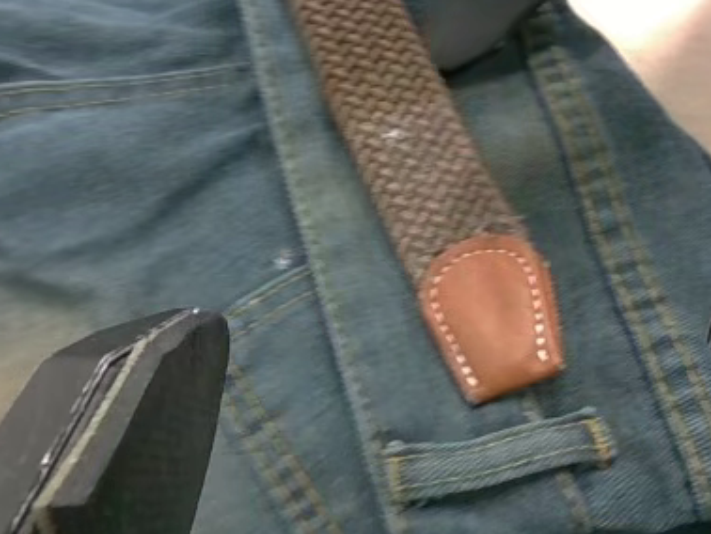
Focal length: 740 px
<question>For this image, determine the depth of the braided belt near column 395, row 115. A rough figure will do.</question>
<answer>Roughly 8 inches</answer>
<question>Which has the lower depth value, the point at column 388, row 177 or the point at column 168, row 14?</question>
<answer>The point at column 388, row 177</answer>
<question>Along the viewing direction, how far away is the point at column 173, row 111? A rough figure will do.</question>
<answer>Roughly 8 inches</answer>
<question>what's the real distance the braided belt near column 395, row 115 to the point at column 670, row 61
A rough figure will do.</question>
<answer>Roughly 4 inches</answer>
